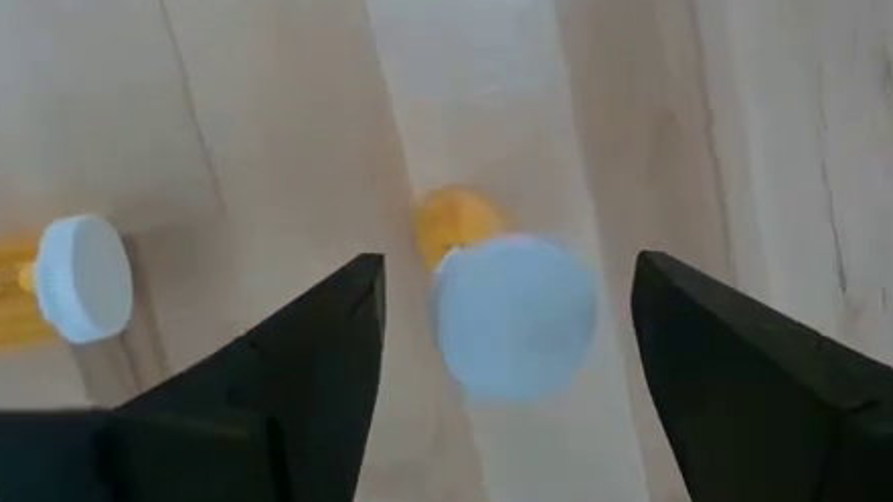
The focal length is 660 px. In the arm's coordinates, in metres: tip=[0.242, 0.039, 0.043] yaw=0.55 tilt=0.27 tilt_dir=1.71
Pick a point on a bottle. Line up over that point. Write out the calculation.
Bottle: pixel (17, 294)
Where the gripper would land: (473, 227)
Error right in the image ≈ -0.096 m
Error up in the image ≈ -0.010 m
Image right, in the arm's axes = (cos(yaw), sin(yaw)) = (cos(0.55), sin(0.55)) = (0.853, 0.523)
Image up, in the arm's axes = (-sin(yaw), cos(yaw)) = (-0.523, 0.853)
Move = error right × image right + error up × image up = -0.096 × (0.853, 0.523) + (-0.010) × (-0.523, 0.853) = (-0.077, -0.059) m
Goal = tip + move = (0.242, 0.039) + (-0.077, -0.059) = (0.165, -0.020) m
Distance to move = √((-0.077)² + (-0.059)²) = 0.097 m
Lined up already (within 0.02 m)? 0.097 ≥ 0.02, so no
